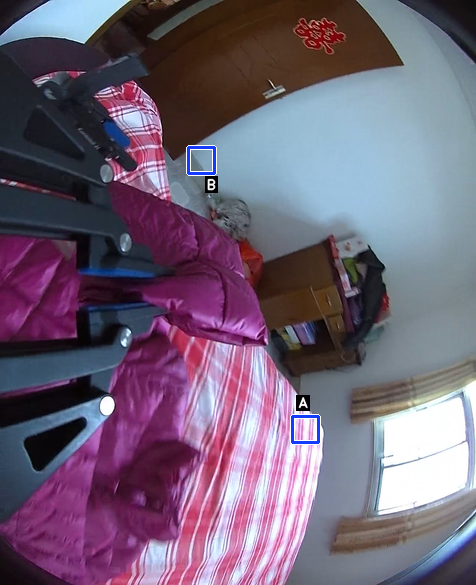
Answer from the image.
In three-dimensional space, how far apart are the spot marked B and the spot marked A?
Somewhere around 189.4cm.
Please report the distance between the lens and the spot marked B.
162.4cm, roughly.
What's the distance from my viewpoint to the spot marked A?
The depth is 69.1cm.
